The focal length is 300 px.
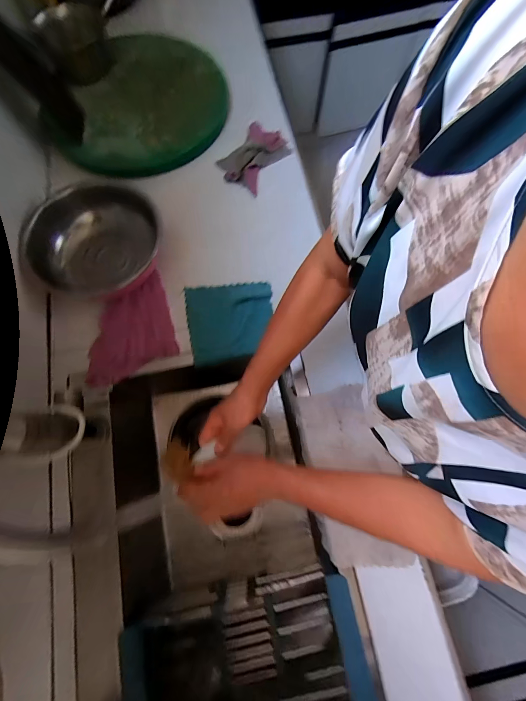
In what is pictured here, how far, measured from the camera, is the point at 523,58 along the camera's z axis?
0.426ft

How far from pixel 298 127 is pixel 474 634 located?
206.3 cm

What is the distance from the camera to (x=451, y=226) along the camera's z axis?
17.4 cm

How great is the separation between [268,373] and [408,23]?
1.732m

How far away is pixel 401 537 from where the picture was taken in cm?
33.0

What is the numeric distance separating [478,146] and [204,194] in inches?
25.59

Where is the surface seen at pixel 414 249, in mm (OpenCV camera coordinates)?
(100, -67, 196)

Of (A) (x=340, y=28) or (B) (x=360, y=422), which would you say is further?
(A) (x=340, y=28)

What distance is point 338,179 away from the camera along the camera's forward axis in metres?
0.297

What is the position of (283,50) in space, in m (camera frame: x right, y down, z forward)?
(0.083, -1.235, 1.216)

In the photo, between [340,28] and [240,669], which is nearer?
[240,669]

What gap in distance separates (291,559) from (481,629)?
0.481m

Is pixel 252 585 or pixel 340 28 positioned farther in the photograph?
pixel 340 28

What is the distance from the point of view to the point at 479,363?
0.563ft

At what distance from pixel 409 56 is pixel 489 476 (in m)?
1.984

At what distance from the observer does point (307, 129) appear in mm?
1572

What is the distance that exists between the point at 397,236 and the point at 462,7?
106 millimetres

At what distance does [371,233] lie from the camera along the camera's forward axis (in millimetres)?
235

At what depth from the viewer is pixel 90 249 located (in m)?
0.615

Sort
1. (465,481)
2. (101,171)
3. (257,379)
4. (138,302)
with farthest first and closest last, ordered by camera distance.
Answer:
(101,171)
(138,302)
(257,379)
(465,481)

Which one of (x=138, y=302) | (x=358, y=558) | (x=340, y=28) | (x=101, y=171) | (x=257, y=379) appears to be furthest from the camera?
(x=340, y=28)

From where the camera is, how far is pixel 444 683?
0.456 metres

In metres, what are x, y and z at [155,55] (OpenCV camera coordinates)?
(-0.271, -0.748, 0.749)
